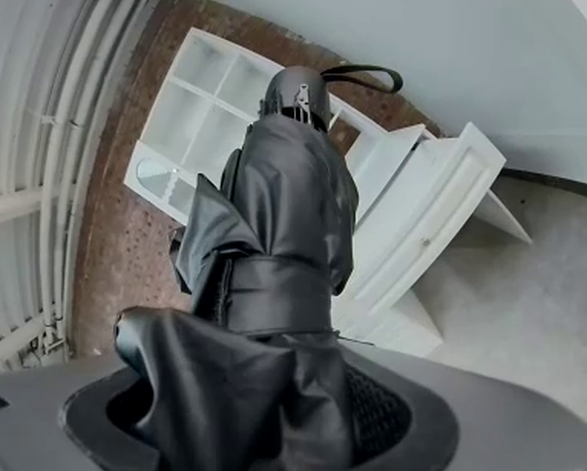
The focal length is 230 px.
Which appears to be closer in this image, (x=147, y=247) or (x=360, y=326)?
(x=360, y=326)

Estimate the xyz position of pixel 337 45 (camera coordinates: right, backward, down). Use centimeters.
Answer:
(28.8, -109.9, -106.8)

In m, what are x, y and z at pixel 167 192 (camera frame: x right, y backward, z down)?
(-0.745, -1.239, -0.257)

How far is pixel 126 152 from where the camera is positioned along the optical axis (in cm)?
149.9

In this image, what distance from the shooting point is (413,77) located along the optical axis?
3.263 feet

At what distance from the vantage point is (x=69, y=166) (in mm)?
1266

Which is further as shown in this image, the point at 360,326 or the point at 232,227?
the point at 360,326

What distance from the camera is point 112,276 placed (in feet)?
6.376

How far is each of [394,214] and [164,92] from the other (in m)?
1.344

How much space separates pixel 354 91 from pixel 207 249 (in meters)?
1.540

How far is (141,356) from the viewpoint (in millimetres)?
62

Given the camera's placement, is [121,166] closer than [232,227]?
No

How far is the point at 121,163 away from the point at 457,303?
95.94 inches

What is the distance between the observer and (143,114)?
139.2cm

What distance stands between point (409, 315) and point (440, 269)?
60.8 cm

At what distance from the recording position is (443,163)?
1.768 ft

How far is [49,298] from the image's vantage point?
165.7cm

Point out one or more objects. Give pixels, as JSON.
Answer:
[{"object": "umbrella", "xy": [284, 197]}]
